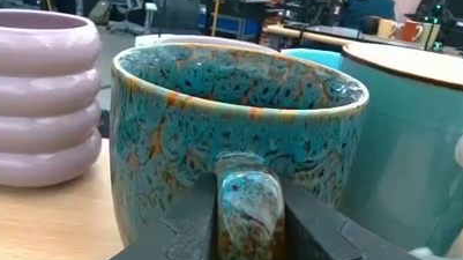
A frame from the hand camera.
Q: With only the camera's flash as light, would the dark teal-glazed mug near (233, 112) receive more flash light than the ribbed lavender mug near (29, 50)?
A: Yes
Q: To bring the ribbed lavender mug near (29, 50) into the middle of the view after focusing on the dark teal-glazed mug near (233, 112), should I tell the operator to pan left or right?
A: Left
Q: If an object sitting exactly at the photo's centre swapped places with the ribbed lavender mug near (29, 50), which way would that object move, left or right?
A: Left
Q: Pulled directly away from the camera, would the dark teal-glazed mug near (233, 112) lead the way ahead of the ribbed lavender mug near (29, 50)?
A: No
